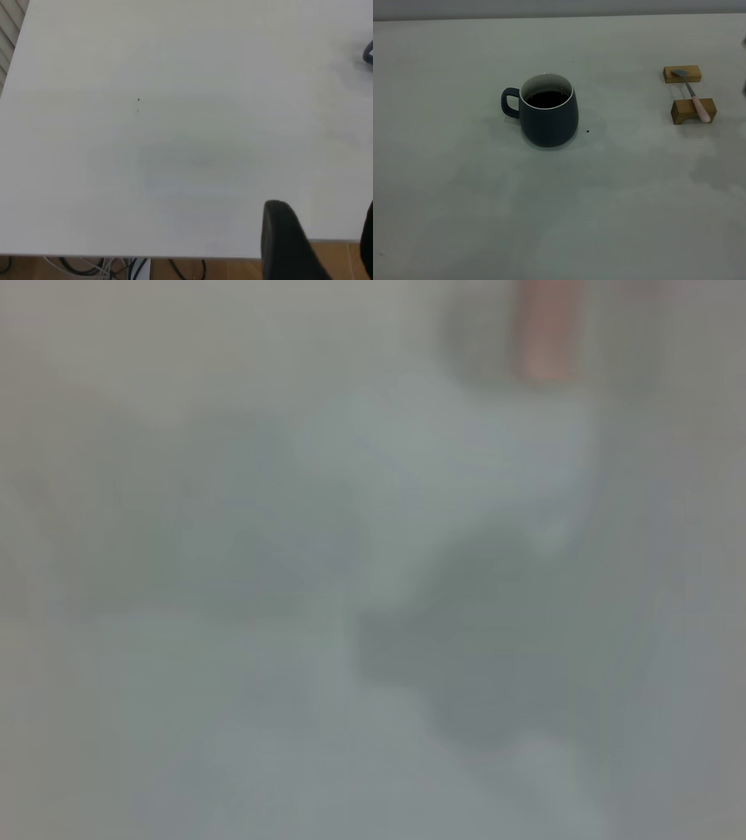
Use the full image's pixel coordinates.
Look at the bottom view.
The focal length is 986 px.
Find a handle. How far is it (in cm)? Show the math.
Location: (550, 318)
Edges: (514, 324), (577, 327)
Size in pixels = √((577 − 514)² + (327 − 324)²) = 63 px
Physical size ≈ 1.6 cm
Depth = focal length × physical size / size in pixels = 986 × 1.6 / 63 = 25.0 cm
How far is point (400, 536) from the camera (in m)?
0.280
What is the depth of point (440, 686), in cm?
28.8
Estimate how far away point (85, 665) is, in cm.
29.5
